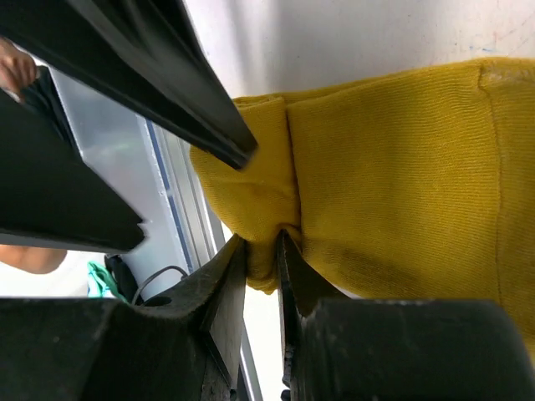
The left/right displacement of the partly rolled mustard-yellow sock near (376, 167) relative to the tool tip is 37 millimeters right.
